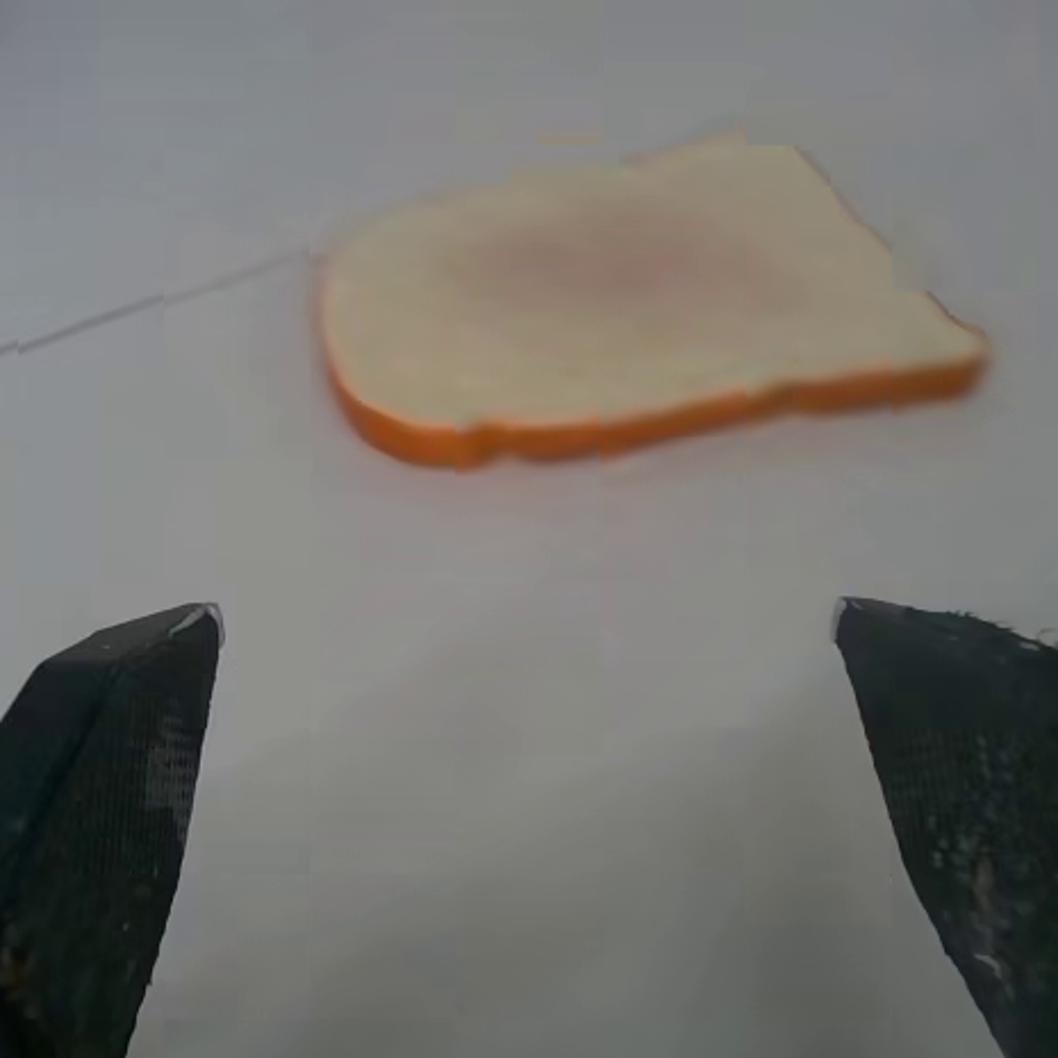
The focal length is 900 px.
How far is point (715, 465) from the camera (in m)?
0.19
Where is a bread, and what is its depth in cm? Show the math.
Pixel: (615, 308)
Edges: (323, 351), (894, 258)
Apparent span = √((894 - 323)² + (351 - 258)²) = 579 px
Physical span ≈ 13.9 cm
Distance = focal length × physical span / apparent span = 900 × 13.9 / 579 = 21.6 cm
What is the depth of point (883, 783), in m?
0.09
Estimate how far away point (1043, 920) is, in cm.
6.7
